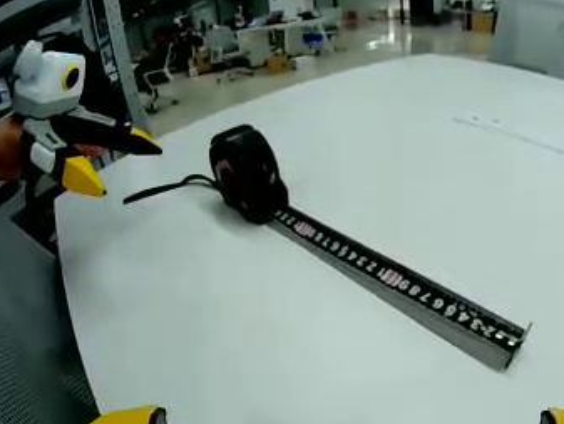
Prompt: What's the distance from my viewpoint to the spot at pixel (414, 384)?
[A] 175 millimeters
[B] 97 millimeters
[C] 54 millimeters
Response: A

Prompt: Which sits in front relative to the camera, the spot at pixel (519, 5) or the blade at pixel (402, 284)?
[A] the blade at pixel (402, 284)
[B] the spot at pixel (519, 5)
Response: A

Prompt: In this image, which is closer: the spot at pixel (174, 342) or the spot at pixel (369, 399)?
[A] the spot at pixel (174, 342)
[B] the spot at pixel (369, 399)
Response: B

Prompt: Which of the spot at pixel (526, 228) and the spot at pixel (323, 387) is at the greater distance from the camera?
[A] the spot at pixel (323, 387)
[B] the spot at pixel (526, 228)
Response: B

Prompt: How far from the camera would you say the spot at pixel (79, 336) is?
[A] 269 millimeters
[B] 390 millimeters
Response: A

